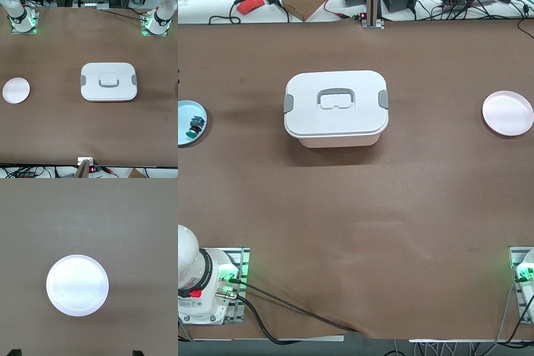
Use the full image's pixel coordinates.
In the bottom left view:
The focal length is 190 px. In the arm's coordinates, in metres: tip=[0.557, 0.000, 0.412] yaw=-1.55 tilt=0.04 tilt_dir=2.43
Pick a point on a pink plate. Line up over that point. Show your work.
Pink plate: pixel (77, 285)
Spot straight below the gripper: (90, 286)
Error right in the image: about -0.039 m
Error up in the image: about 0.005 m
Image right, in the arm's axes = (cos(yaw), sin(yaw)) = (cos(-1.55), sin(-1.55)) = (0.021, -1.000)
Image up, in the arm's axes = (-sin(yaw), cos(yaw)) = (1.000, 0.021)
Move = error right * image right + error up * image up = -0.039 * (0.021, -1.000) + 0.005 * (1.000, 0.021) = (0.004, 0.039) m
New position = tip + move = (0.557, 0.000) + (0.004, 0.039) = (0.561, 0.039) m
Distance to move = sqrt(0.004^2 + 0.039^2) = 0.039 m
Already lined up (within 0.02 m)? 0.039 >= 0.02, so no
